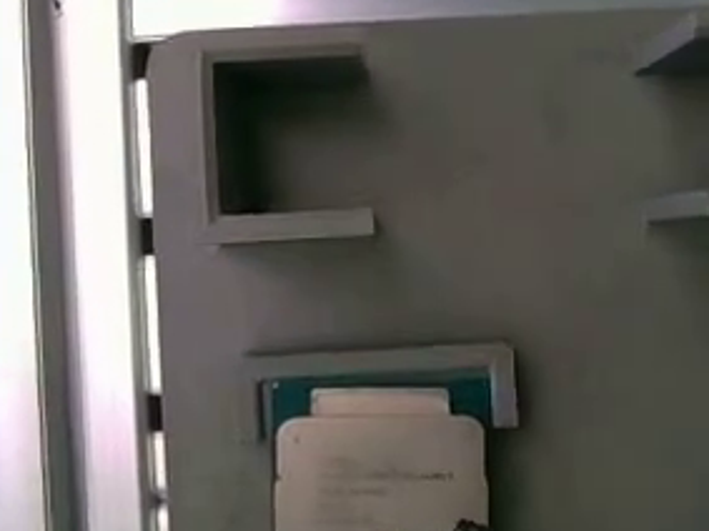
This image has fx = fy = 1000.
(1) At what distance from the camera does the spot at column 296, row 126 appear? Use mm. No need to be exact.
Solution: Looking through the camera, the spot at column 296, row 126 is about 219 mm away.
(2) At what distance from the camera does the spot at column 151, row 286 appear? Use mm. No need to be exact.
Solution: Looking through the camera, the spot at column 151, row 286 is about 226 mm away.
(3) At what distance from the camera does the spot at column 702, row 161 appear? Use mm. No need to be exact.
Solution: Looking through the camera, the spot at column 702, row 161 is about 219 mm away.
(4) At what distance from the camera does the spot at column 529, row 11 appear? Use mm. No need to be exact.
Solution: Looking through the camera, the spot at column 529, row 11 is about 224 mm away.
